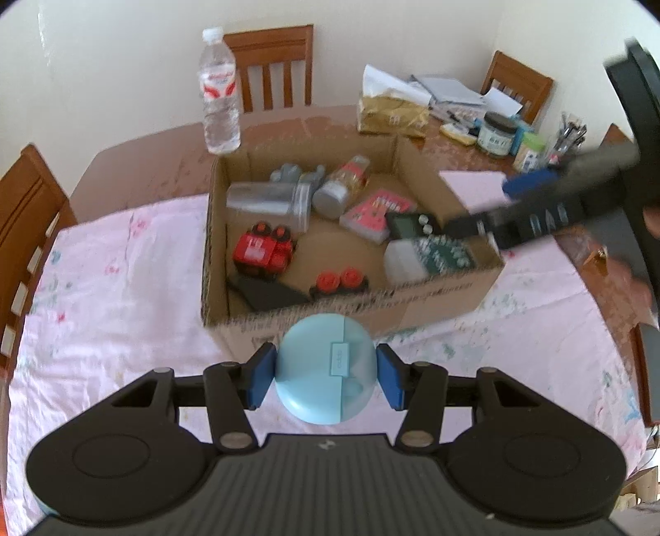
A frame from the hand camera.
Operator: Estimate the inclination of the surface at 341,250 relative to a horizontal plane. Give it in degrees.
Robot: 3°
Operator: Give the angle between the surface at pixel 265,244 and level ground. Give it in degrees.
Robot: 8°
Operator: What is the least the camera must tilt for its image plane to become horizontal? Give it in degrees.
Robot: 40°
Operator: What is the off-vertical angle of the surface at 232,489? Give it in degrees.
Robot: 47°
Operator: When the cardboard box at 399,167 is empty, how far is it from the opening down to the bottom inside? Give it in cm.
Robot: 6 cm
